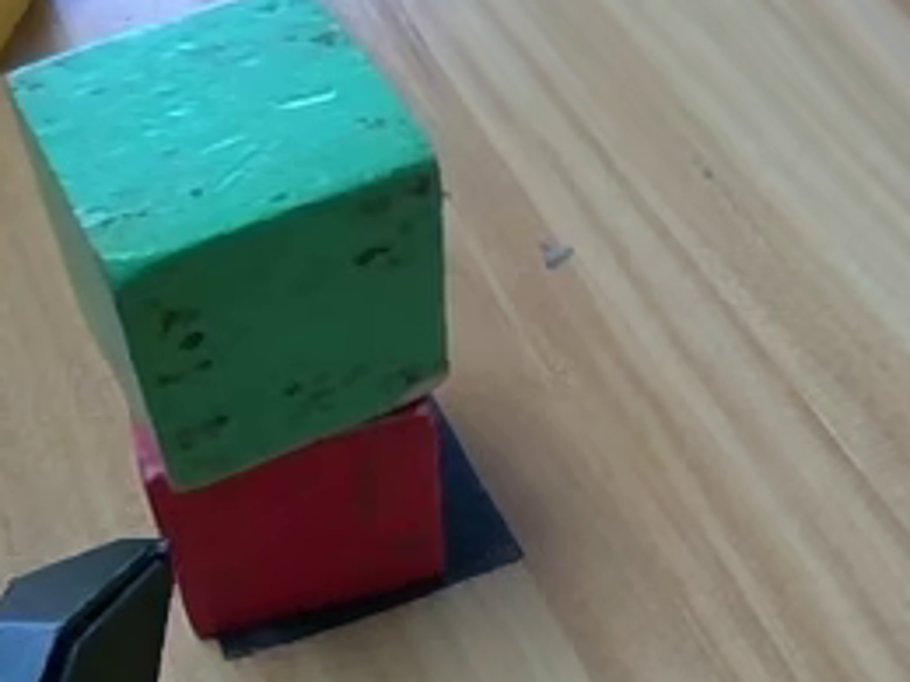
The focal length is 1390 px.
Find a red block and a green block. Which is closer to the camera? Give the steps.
Red block: pixel (330, 526), depth ~ 19.9 cm
Green block: pixel (243, 187), depth ~ 15.2 cm
Comparison: 15.2 < 19.9
Closer to the camera: green block
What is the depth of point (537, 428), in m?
0.234
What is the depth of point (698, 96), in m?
0.285
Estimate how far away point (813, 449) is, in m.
0.228
